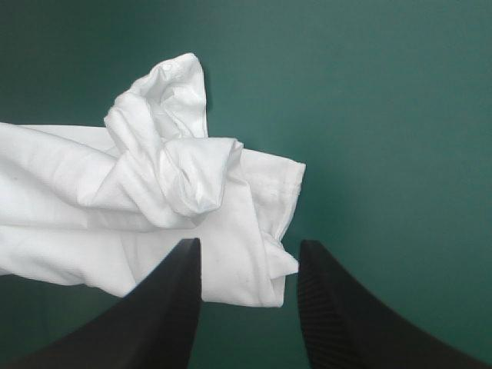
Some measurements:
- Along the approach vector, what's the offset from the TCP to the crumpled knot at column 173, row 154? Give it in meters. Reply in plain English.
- The remaining forward travel before the fingers are even with the crumpled knot at column 173, row 154 is 0.125 meters.
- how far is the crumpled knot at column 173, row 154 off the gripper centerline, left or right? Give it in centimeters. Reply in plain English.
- Seen from the wrist camera, the crumpled knot at column 173, row 154 is offset from the fingertips by 4.7 centimeters to the left.
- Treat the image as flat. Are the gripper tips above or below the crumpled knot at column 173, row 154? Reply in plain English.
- In the image, the gripper tips are below the crumpled knot at column 173, row 154.
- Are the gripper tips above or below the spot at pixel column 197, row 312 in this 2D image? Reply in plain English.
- The gripper tips appear above the spot at pixel column 197, row 312 in the 2D image.
